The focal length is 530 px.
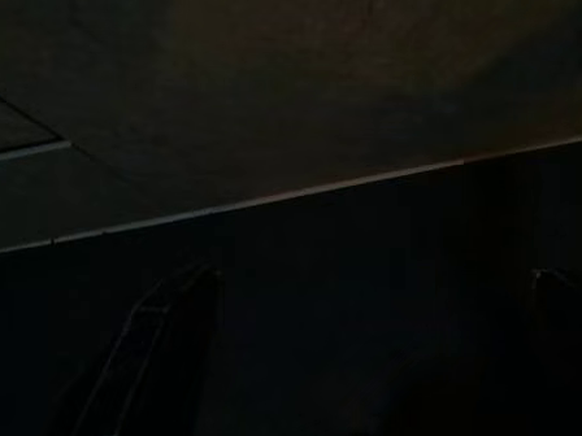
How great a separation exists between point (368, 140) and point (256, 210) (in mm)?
244

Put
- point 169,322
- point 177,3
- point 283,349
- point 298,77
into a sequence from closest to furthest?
point 169,322
point 177,3
point 298,77
point 283,349

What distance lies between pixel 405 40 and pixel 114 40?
0.611ft

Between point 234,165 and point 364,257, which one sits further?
point 364,257

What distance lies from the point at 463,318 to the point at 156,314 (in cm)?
65.4

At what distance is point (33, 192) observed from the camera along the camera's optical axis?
551mm

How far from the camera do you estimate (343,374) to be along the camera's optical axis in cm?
68.3

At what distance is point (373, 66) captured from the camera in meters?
0.389

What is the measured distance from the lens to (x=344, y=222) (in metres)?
0.727

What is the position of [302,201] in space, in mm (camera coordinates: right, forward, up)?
(16, 740, 23)

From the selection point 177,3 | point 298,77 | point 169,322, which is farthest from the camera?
point 298,77

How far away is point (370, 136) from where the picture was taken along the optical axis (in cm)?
54.0

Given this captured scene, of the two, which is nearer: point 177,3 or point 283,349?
point 177,3

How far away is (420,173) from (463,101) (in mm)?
251

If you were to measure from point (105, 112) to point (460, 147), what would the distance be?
39.1 cm

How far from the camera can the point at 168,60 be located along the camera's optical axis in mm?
347

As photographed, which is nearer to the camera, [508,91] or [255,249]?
[508,91]

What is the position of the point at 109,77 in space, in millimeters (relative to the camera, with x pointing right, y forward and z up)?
(-117, 357, 92)

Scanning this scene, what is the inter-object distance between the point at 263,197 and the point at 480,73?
0.337 metres

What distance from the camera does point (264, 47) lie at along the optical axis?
1.133 feet

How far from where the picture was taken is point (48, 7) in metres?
0.284

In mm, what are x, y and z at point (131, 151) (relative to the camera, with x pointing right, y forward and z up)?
(-139, 482, 59)

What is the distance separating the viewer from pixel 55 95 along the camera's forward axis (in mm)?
370
